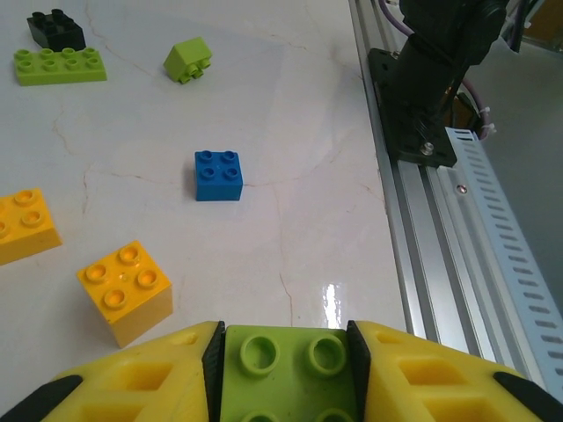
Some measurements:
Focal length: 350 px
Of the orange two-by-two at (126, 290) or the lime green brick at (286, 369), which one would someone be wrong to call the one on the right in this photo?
The orange two-by-two
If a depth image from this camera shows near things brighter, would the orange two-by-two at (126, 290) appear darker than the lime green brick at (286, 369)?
Yes
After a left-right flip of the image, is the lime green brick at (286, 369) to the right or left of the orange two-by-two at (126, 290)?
Left
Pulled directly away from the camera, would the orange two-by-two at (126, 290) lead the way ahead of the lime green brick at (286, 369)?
Yes
